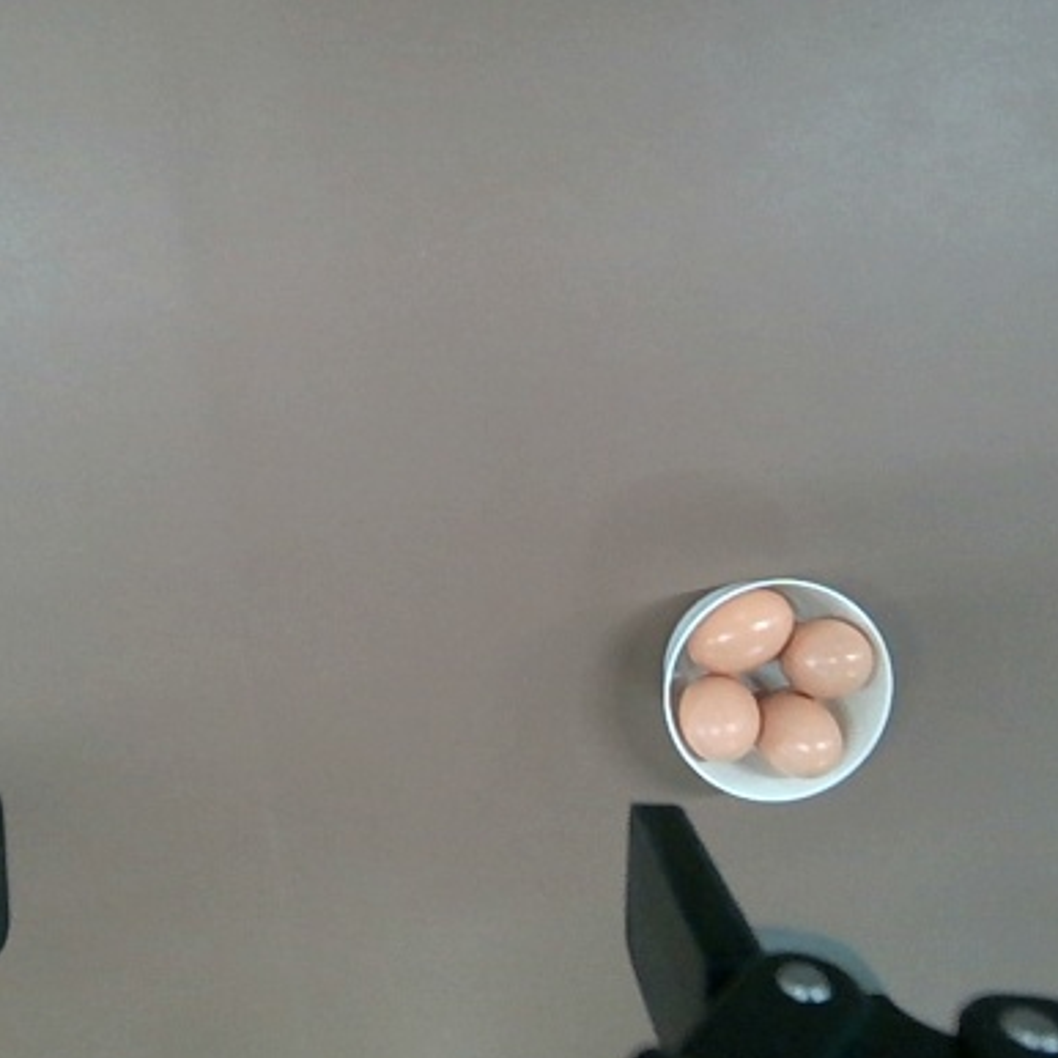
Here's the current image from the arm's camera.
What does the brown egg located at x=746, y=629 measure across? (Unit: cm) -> ~3.5cm
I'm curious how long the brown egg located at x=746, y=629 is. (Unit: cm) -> ~5.8cm
